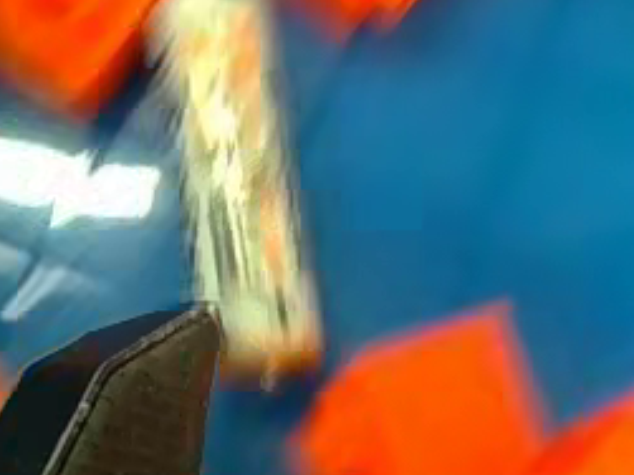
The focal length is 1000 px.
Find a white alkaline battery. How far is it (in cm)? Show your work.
Pixel: (210, 31)
Edges: (183, 183), (292, 165)
Span in pixels = √((292 - 183)² + (183 - 165)²) = 110 px
Physical span ≈ 1.4 cm
Distance from the camera = focal length · physical span / span in pixels = 1000 · 1.4 / 110 = 12.7 cm
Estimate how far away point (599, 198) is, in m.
0.140
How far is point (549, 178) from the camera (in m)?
0.140
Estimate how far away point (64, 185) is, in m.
0.126
